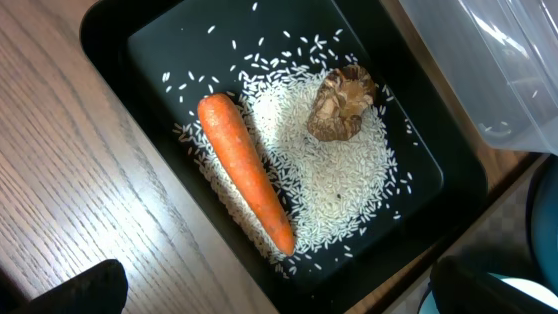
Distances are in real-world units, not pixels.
(1) Please determine how far apart pixel <433, 120> and pixel <167, 306> are.
Solution: roughly 25.9 cm
(2) How far from pixel <161, 125> is pixel <435, 249>?
Solution: Around 25.4 cm, point to point.
(3) Depth to pixel <167, 306>, please.
Solution: 25.9 cm.
(4) Depth reading at pixel <215, 213>?
Solution: Somewhere near 25.2 cm.
(5) I want to know how far pixel <433, 120> is from the camera.
Solution: Its depth is about 25.6 cm.
(6) what is distance of pixel <323, 164> to the camera
Solution: Looks like 26.3 cm.
(7) Camera distance of pixel <435, 249>?
Solution: Pixel <435, 249> sits about 28.4 cm away.
